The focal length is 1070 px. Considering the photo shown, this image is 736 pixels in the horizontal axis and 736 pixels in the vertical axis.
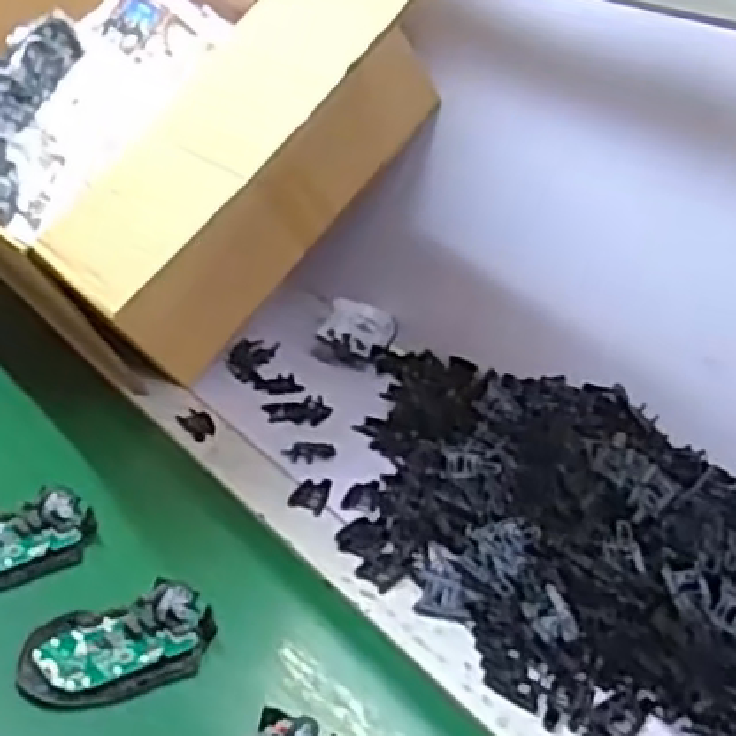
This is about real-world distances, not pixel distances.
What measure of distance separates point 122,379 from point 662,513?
449 mm

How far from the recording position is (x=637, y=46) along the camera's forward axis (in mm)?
873

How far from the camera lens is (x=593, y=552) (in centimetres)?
73.7

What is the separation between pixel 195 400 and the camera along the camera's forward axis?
892mm

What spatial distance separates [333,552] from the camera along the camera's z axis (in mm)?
734

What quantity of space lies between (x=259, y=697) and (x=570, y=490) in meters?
0.280

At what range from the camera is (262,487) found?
0.792 m

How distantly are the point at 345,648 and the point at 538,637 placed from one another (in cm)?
11.9

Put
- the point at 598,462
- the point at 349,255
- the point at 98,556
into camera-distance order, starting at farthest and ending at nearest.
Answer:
1. the point at 349,255
2. the point at 598,462
3. the point at 98,556

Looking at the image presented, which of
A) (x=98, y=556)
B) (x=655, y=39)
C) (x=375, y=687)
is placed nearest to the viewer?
(x=375, y=687)

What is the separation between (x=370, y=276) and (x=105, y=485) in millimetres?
400

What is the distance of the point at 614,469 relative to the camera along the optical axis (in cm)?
76.8

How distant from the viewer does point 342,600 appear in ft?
2.278

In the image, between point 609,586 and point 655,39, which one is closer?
point 609,586

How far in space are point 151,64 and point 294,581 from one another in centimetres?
62.3

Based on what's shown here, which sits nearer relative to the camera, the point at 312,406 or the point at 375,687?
the point at 375,687

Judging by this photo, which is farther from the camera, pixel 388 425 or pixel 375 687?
pixel 388 425

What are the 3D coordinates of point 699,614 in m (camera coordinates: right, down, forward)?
(0.206, 0.153, 0.685)

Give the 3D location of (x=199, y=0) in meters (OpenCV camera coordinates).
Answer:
(-0.179, -0.388, 1.105)

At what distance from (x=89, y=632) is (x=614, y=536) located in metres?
0.358

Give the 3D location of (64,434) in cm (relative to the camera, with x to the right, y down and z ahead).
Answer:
(-23.5, 5.1, 82.2)

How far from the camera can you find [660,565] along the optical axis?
2.351 ft

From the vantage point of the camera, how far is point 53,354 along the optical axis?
93.2 cm
